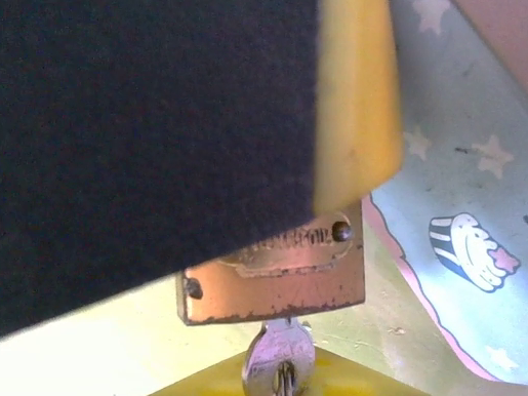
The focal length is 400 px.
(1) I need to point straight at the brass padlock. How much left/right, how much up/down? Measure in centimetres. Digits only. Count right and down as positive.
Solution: (0, -4)
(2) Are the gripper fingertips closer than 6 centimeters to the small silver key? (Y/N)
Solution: Y.
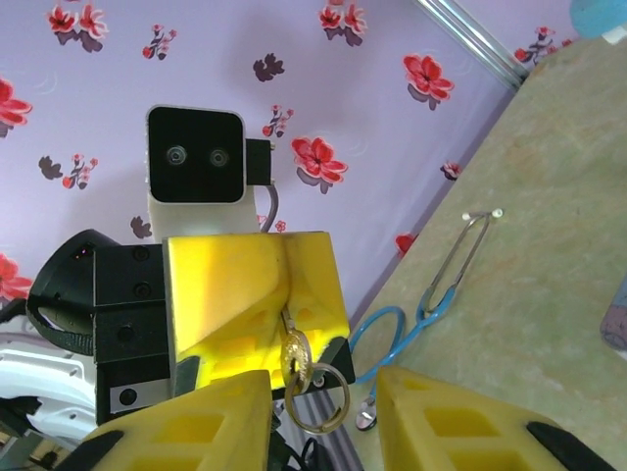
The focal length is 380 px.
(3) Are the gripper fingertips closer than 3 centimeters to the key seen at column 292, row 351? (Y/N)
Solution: Y.
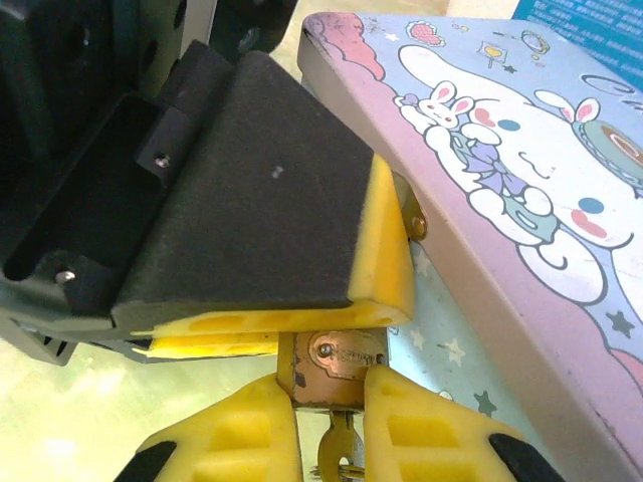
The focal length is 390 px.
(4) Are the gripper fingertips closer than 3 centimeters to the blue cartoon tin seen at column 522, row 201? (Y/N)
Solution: N.
